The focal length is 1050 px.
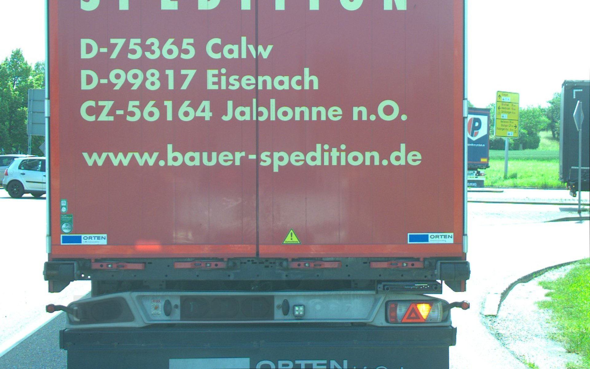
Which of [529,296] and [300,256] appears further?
[529,296]

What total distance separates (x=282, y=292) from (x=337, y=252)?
228cm

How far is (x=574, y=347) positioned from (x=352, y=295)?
2.19 meters

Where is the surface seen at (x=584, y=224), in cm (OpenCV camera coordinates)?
(728, 109, 2632)

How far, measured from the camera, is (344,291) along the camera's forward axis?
8499 mm

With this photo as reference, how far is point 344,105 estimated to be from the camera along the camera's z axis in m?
6.41

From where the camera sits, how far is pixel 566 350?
911 centimetres

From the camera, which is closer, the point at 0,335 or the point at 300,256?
the point at 300,256

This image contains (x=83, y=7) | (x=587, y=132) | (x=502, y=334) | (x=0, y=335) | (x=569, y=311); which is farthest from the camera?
(x=587, y=132)

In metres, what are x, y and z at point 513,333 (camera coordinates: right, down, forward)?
(2.06, 1.42, 9.84)

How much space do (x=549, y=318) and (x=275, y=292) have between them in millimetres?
3713

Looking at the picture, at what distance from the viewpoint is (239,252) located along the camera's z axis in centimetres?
630

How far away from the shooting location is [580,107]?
32324 millimetres

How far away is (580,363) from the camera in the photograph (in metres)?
8.58

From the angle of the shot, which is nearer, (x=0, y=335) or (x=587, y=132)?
(x=0, y=335)

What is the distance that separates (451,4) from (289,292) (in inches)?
123

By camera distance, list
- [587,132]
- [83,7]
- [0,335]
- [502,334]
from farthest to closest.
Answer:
1. [587,132]
2. [502,334]
3. [0,335]
4. [83,7]

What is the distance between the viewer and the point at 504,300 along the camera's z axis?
11.3 metres

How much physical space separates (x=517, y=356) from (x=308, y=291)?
179cm

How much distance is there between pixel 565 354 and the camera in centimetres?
901

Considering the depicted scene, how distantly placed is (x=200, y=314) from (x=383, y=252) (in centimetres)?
123

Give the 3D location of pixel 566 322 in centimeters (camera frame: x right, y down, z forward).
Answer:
(272, 140, 1049)

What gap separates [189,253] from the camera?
6308mm
